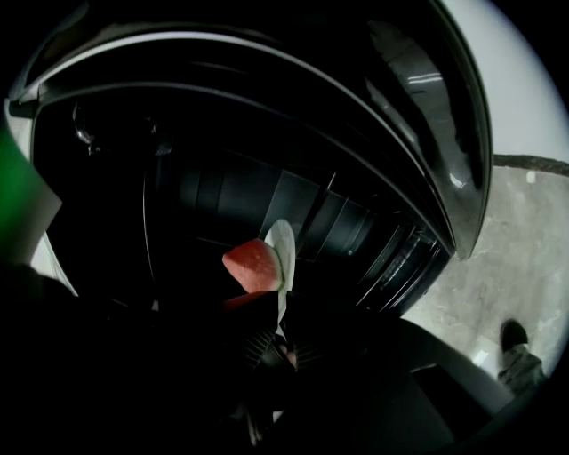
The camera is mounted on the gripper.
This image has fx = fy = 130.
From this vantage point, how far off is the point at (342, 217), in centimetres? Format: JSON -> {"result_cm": 47.6}
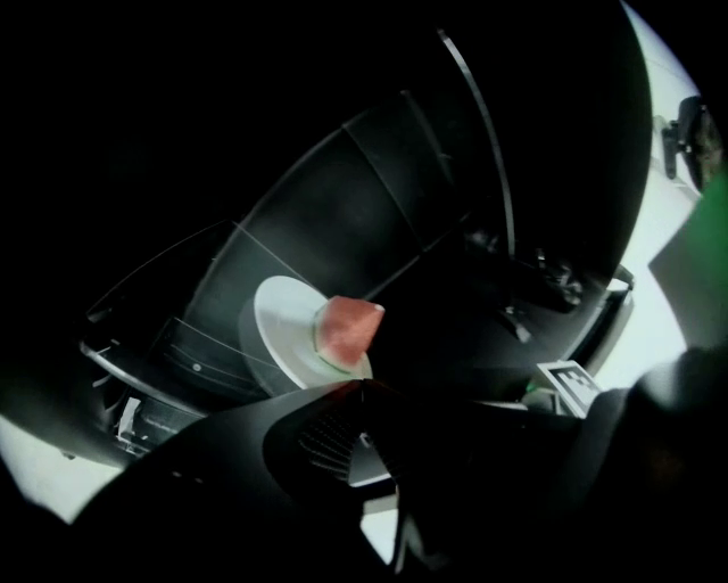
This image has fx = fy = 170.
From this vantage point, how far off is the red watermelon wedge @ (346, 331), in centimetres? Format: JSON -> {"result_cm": 15.6}
